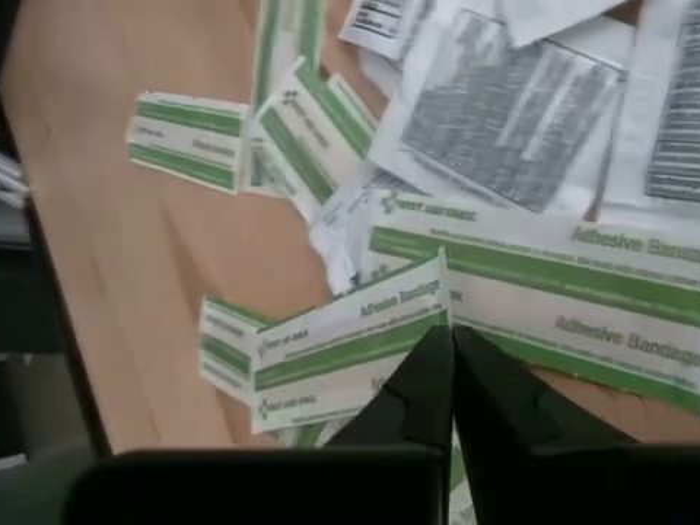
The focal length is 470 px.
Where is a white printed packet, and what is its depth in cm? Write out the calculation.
Location: (611, 304)
Opposite edges: (531, 361), (570, 219)
Size in the image = sqrt((570 - 531)^2 + (361 - 219)^2) = 147 px
Real size ≈ 3.4 cm
Depth = focal length * real size / size in the image = 470 * 3.4 / 147 = 10.9 cm
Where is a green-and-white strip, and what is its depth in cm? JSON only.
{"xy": [333, 352], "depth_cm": 14.4}
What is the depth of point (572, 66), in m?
0.102
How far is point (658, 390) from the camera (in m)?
0.095
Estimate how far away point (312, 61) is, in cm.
15.3
